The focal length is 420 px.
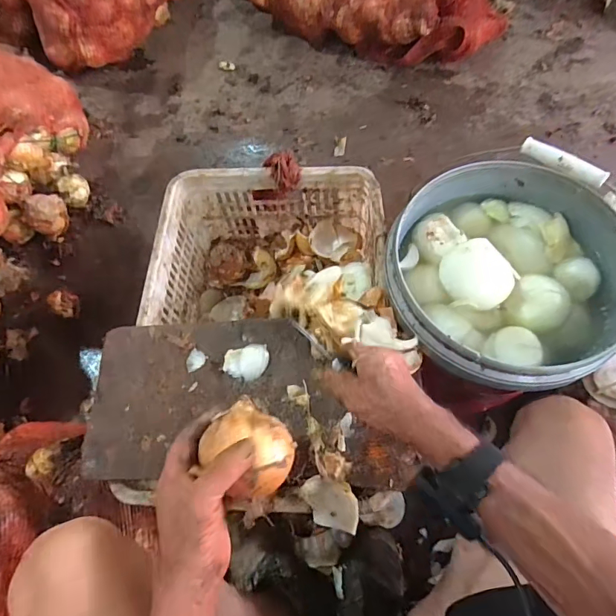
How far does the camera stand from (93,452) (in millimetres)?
506

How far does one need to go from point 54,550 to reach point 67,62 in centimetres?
126.9

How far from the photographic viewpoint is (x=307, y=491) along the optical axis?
477 mm

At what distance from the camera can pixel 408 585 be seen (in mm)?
660

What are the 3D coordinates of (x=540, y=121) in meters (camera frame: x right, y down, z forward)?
(0.568, -0.455, 1.028)

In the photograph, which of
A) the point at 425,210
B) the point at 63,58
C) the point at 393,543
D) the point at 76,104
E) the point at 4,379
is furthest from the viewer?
the point at 63,58

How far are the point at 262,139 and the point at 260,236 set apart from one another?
38.8 centimetres

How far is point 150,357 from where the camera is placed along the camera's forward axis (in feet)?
1.820

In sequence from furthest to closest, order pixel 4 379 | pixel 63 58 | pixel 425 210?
pixel 63 58
pixel 4 379
pixel 425 210

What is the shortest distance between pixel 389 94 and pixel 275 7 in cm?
40.4

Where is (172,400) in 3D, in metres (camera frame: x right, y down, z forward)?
(-0.172, 0.118, 0.535)

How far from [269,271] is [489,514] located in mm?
545

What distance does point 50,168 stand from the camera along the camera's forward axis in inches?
38.11

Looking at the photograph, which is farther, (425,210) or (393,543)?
(393,543)

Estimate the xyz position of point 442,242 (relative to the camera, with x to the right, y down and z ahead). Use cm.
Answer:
(18.8, -9.1, 59.0)

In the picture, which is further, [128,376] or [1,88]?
[1,88]

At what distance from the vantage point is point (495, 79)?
106.8 centimetres

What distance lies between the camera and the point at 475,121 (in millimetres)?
1056

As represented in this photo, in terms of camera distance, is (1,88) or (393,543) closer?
(393,543)

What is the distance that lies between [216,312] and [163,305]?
163 millimetres

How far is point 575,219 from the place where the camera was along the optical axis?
1.860ft

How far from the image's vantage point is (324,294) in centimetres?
54.3

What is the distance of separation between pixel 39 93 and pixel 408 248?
0.946 meters
